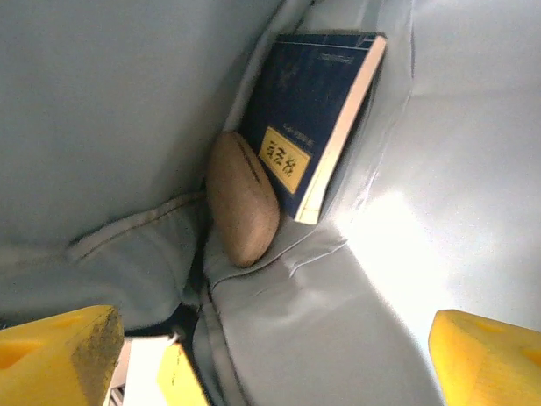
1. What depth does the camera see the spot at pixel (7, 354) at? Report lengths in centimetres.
Approx. 7.2 centimetres.
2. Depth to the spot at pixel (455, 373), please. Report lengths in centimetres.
Approx. 8.2 centimetres.
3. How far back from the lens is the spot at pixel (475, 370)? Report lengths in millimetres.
Approx. 75 millimetres.
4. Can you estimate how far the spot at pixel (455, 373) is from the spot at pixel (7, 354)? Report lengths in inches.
Approx. 4.0 inches.
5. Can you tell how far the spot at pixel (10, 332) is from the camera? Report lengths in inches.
Approx. 2.9 inches.
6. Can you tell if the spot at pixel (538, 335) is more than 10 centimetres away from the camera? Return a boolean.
False
